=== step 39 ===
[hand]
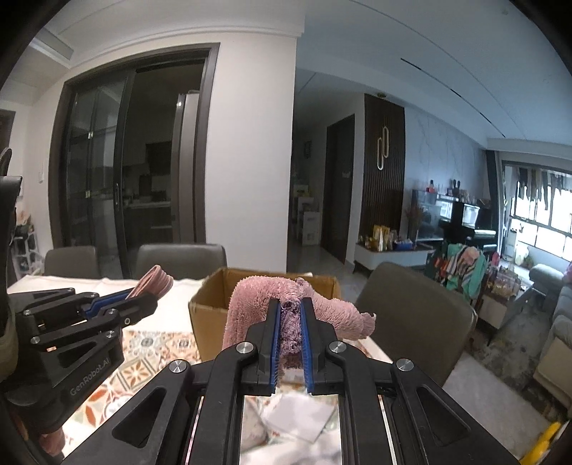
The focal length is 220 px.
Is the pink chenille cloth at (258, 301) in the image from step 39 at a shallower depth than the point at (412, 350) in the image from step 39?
yep
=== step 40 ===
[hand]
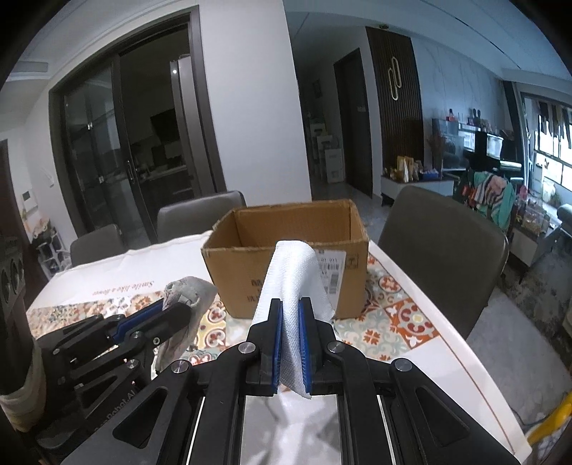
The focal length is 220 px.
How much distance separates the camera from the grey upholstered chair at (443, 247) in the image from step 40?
roughly 37.3 cm
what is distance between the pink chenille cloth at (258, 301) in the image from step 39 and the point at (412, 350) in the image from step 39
roughly 43.1 cm
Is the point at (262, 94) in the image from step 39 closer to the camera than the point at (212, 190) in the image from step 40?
yep
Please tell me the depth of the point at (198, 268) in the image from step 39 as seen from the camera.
roughly 72.5 cm
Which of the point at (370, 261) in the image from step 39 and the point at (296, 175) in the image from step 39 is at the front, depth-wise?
the point at (370, 261) in the image from step 39
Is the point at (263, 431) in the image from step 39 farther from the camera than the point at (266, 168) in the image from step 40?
nope
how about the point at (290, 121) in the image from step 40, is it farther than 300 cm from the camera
nope
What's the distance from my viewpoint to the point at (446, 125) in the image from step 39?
roughly 240.2 cm
